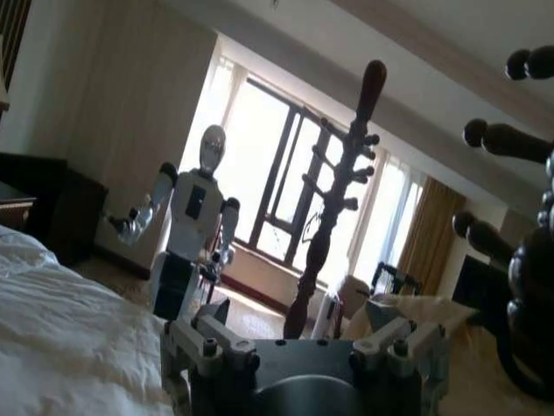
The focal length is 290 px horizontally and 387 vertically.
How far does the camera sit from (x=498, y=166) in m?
3.385

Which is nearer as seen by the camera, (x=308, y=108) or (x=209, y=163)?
(x=209, y=163)

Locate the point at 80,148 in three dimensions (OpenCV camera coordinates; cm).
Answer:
(-216.1, -49.2, 314.3)

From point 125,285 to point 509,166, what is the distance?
14.550ft

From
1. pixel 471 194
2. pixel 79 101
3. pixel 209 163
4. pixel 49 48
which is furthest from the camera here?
pixel 471 194

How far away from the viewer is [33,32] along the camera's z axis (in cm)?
233.2

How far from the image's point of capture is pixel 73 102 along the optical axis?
2.994m

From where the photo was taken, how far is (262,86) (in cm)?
440.3

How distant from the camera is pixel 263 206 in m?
4.443

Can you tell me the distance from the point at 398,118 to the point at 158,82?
2.748 m

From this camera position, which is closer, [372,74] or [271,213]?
[372,74]

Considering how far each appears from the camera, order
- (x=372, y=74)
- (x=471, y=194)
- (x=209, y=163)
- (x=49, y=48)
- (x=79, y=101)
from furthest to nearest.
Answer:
(x=471, y=194) > (x=79, y=101) > (x=49, y=48) > (x=209, y=163) > (x=372, y=74)

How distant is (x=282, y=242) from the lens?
14.742 ft

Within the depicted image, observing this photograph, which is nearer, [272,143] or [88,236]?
[88,236]

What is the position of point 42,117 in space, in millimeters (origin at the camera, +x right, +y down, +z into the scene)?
(-2190, -631, 2670)

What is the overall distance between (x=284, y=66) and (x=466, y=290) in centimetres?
292.1

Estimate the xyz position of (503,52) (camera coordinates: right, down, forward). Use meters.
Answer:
(1.680, -0.862, 2.093)

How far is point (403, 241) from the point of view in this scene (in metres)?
4.404

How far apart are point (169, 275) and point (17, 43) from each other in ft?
6.284

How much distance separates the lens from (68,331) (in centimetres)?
110.3

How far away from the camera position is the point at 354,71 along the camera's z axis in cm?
305.9

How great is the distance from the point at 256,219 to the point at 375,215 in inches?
72.66

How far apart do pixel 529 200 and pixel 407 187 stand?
1.471m
